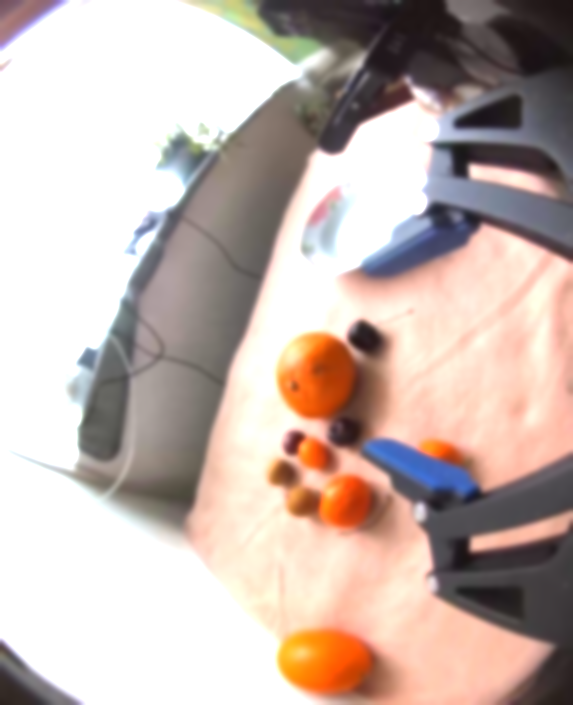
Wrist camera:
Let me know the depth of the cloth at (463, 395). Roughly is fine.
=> Estimated at 155 millimeters.
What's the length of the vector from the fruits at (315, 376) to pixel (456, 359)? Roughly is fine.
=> Just about 106 millimeters.
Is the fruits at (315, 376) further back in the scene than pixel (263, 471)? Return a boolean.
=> False
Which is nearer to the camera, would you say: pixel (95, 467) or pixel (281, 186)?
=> It's pixel (95, 467).
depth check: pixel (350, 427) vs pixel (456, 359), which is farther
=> My answer is pixel (350, 427).
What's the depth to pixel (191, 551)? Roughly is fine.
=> I'd estimate 294 millimeters.
